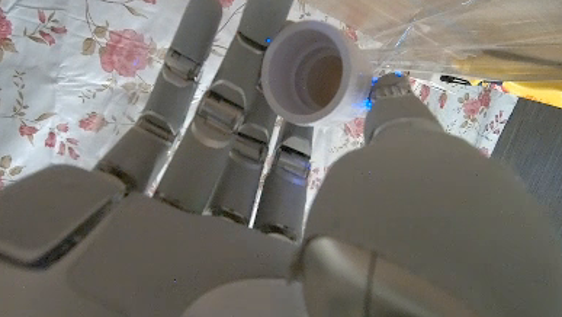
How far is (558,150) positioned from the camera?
179.9 cm

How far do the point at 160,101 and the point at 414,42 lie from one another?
28.73 inches

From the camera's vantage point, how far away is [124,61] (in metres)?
0.553

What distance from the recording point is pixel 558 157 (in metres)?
1.798

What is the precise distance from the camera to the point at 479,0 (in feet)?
1.365

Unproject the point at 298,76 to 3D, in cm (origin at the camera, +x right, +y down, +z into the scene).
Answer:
(0.6, -2.9, 12.3)

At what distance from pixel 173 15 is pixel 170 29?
25 millimetres

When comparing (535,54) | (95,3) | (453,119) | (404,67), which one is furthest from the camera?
(453,119)

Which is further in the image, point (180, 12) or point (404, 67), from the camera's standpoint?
point (404, 67)

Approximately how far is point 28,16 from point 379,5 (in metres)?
0.569

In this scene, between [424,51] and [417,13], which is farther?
[424,51]

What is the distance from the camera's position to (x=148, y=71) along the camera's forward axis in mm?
582

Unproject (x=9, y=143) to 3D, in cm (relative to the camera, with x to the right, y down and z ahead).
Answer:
(-45.9, -2.4, 50.4)

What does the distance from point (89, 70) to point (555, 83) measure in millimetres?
785

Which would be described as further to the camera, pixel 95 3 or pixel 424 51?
pixel 424 51

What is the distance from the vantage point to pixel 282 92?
4.71 inches

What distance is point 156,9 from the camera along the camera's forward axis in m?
0.550

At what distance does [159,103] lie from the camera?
11.3 centimetres

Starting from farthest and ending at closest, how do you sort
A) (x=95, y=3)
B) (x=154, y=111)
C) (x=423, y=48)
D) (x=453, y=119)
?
(x=453, y=119) > (x=423, y=48) > (x=95, y=3) > (x=154, y=111)

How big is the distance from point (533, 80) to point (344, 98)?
2.078 ft

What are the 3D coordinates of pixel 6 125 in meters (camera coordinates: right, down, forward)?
(-0.458, -0.050, 0.496)

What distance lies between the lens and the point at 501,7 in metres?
0.419

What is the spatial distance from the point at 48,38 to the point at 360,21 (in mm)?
586
